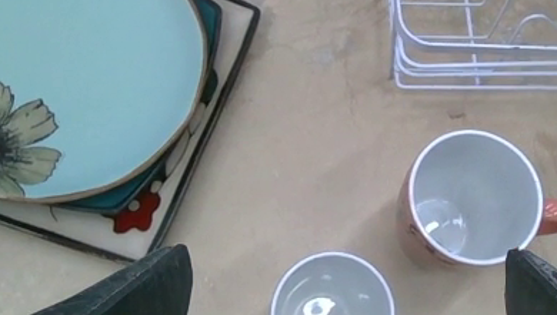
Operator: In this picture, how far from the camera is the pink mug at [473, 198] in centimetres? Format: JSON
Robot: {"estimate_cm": 41.6}
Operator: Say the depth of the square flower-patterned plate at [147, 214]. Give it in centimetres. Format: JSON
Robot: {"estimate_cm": 42.9}
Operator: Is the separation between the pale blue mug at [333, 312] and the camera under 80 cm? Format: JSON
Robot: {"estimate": true}
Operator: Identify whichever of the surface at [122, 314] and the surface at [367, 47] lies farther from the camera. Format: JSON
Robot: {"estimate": "surface at [367, 47]"}
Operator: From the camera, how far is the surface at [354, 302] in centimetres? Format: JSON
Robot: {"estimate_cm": 37.2}
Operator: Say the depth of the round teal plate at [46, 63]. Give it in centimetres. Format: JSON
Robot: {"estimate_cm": 44.8}
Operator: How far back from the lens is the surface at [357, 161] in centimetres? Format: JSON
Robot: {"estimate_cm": 46.0}
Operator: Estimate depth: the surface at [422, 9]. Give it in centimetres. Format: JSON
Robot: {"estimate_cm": 50.3}
